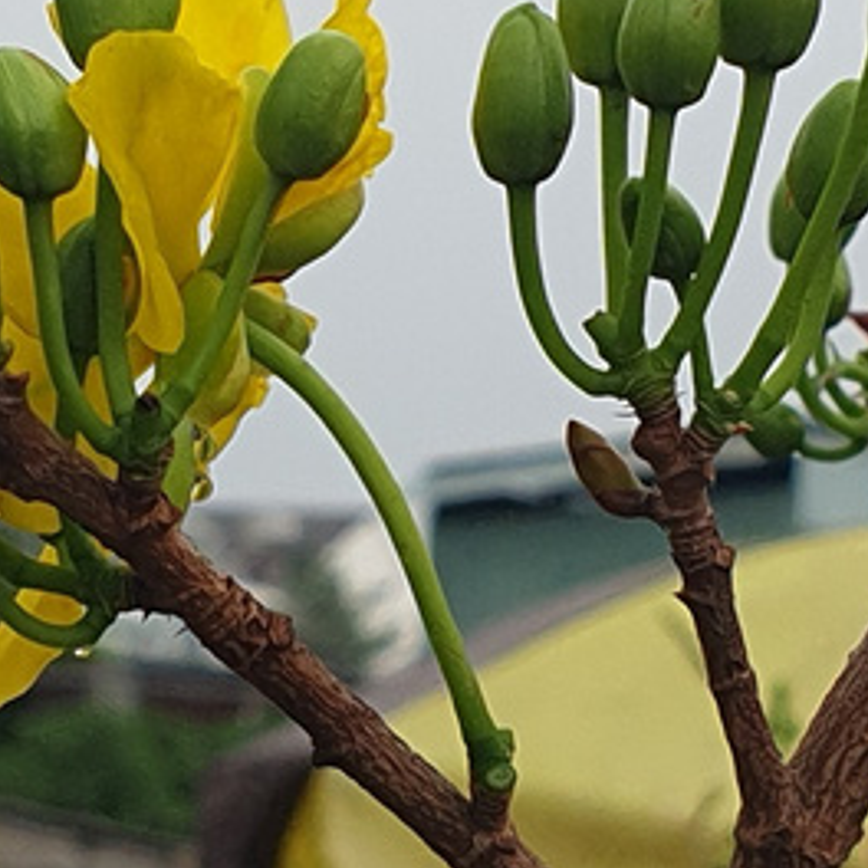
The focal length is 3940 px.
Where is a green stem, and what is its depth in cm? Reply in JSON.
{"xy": [409, 560], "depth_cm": 20.4}
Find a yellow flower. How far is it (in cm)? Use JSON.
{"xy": [159, 202], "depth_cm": 20.5}
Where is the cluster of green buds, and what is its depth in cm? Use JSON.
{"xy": [31, 162], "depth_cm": 20.0}
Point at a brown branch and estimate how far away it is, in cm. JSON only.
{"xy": [287, 685], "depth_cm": 20.3}
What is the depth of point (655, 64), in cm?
21.2
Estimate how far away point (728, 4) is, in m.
0.211
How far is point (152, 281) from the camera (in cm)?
20.7
